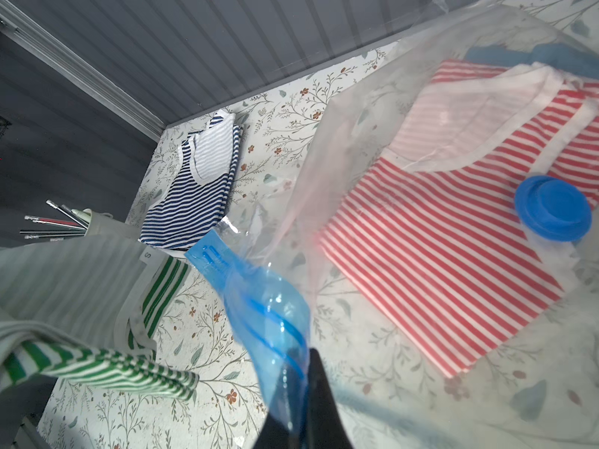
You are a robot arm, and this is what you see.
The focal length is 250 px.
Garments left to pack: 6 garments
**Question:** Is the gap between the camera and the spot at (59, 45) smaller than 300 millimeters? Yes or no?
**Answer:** no

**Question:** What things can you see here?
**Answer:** I can see striped clothes in red, navy and green, a clear plastic bag with a round blue cap, a blue plastic strip, a gripper, some wires and a floral-patterned surface.

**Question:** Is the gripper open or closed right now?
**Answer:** The gripper looks closed, pinching a clear and blue plastic strip.

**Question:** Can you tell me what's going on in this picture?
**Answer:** A gripper holds part of a clear plastic vacuum-style bag with a red and white striped garment in it, while other striped clothes lie nearby on a floral surface.

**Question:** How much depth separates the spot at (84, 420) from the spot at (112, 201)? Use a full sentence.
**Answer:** The camera's distance to the spot at (112, 201) is greater than its distance to the spot at (84, 420) by 237 millimeters.

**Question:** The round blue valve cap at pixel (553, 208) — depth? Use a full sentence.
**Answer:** Along the camera's viewing axis, the round blue valve cap at pixel (553, 208) is 190 millimeters out.

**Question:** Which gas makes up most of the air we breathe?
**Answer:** Nitrogen

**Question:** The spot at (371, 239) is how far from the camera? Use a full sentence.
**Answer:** In this image, the depth of the spot at (371, 239) is roughly 274 millimeters.

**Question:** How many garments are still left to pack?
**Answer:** There are 6 garments left to pack.

